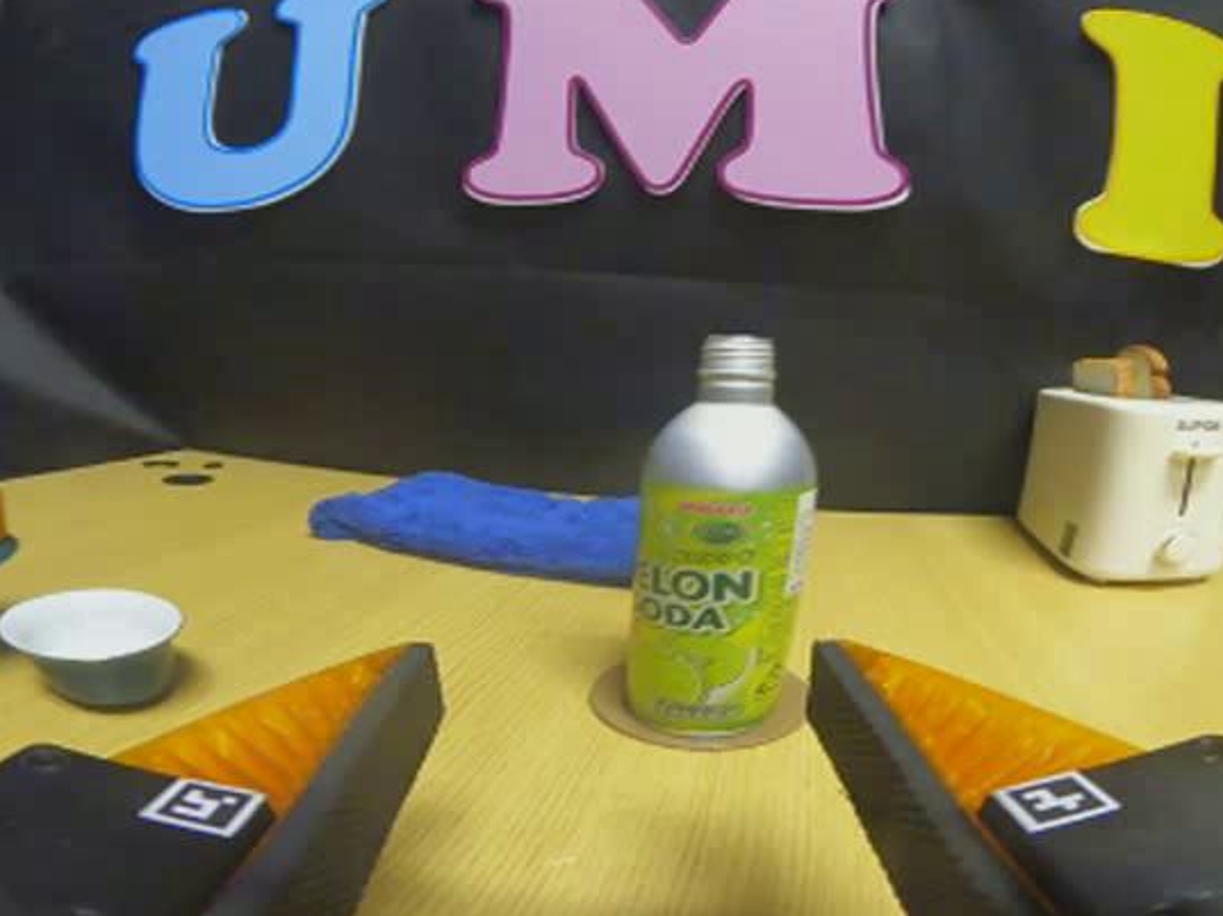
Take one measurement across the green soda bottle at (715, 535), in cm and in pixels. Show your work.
Real size ≈ 6.8 cm
Opposite edges: (635, 527), (809, 545)
Apparent size = √((809 - 635)² + (545 - 527)²) = 175 px
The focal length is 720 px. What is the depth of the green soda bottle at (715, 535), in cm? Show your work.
Distance from the camera = focal length · real size / apparent size = 720 · 6.8 / 175 = 28.0 cm
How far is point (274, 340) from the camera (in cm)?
66.1
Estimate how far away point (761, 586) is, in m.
0.26
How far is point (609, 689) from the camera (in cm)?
31.5
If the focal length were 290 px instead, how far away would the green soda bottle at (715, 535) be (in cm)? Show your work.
Distance from the camera = focal length · real size / apparent size = 290 · 6.8 / 175 = 11.3 cm
